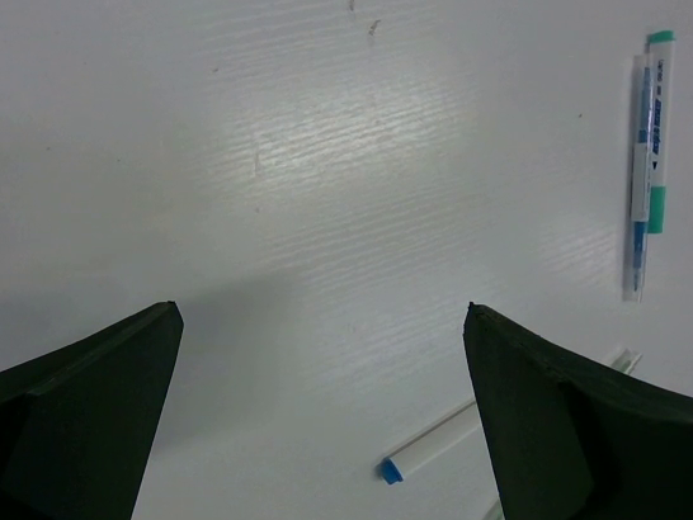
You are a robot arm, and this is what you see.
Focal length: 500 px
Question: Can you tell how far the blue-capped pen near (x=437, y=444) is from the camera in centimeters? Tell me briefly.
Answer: Estimated at 27.7 centimetres.

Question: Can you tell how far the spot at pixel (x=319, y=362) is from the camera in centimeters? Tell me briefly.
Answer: Estimated at 24.4 centimetres.

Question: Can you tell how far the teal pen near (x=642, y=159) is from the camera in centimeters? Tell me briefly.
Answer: Estimated at 30.7 centimetres.

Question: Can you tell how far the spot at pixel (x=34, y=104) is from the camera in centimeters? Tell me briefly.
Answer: Estimated at 18.2 centimetres.

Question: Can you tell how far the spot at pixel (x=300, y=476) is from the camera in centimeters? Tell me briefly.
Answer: Estimated at 24.9 centimetres.

